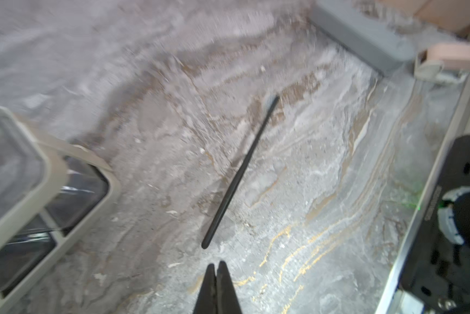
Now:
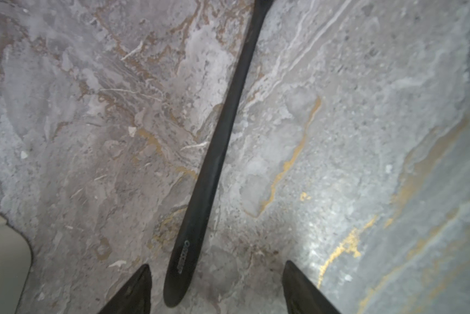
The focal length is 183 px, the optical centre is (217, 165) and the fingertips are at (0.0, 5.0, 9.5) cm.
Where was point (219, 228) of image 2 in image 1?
[231, 208]
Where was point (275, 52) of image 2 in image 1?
[273, 142]
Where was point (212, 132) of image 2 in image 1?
[240, 164]
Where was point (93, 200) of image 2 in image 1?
[169, 176]
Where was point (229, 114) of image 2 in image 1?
[247, 159]
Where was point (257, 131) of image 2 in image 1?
[259, 171]
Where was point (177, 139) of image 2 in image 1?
[223, 161]
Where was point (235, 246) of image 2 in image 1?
[236, 218]
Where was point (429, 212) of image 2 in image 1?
[318, 225]
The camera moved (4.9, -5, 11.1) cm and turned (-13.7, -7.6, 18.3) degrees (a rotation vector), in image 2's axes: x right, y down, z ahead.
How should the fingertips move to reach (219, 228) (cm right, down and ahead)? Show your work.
In image 1: (231, 208)
Lens distortion: small
With the camera's turn undone = (231, 208) rotated by (13.7, 7.6, -18.3) degrees = (261, 154)
Parallax in y = 154 - 228 = -74 px
Pixels from centre = 154 - 165 = -11 px
Depth = (focal length * move down - pixels from centre * move ahead) / parallax = (183 * (-5) - (-11) * 11.1) / (-74) = (-915 - (-122.1)) / (-74) = -792.9 / (-74) = 10.7 cm
Right of the camera ~ 0.1 cm
Down from the camera ~ 3.4 cm
From the fingertips = (right, down, depth) - fingertips = (0.1, 3.4, 10.7) - (0.0, 5.0, 9.5) = (0.1, -1.6, 1.2) cm
Between the fingers? no
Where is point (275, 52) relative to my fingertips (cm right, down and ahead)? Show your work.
In image 1: (273, 142)
Lens distortion: small, but non-square pixels can throw off triangulation
Depth ~ 9.7 cm
Right of the camera ~ 3.1 cm
Down from the camera ~ -5.6 cm
From the fingertips = (right, down, depth) - fingertips = (3.1, -5.6, 9.7) - (0.0, 5.0, 9.5) = (3.1, -10.6, 0.2) cm
Between the fingers? no
